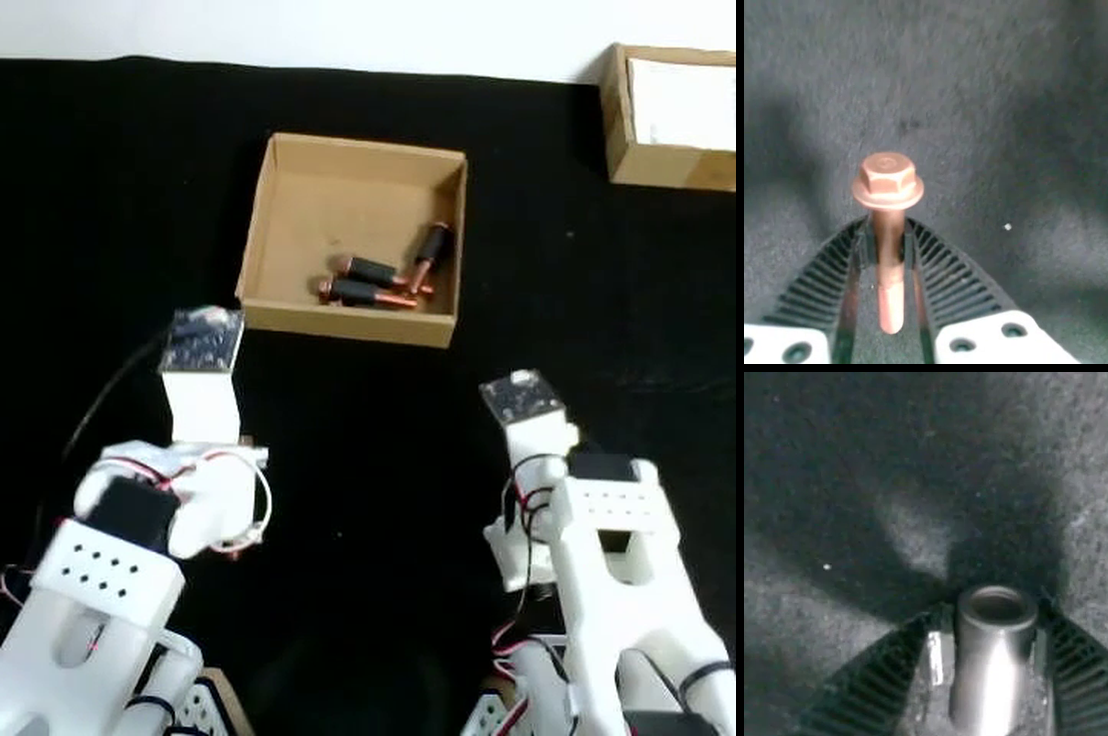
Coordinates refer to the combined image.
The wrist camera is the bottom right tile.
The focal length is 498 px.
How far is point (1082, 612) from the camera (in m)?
0.137
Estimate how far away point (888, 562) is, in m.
0.132
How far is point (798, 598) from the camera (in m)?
0.138
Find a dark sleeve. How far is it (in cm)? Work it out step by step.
Pixel: (991, 665)
Edges: (955, 659), (1026, 666)
Apparent size = √((1026 - 955)² + (666 - 659)²) = 71 px
Actual size ≈ 1.7 cm
Depth = focal length · actual size / apparent size = 498 · 1.7 / 71 = 11.9 cm
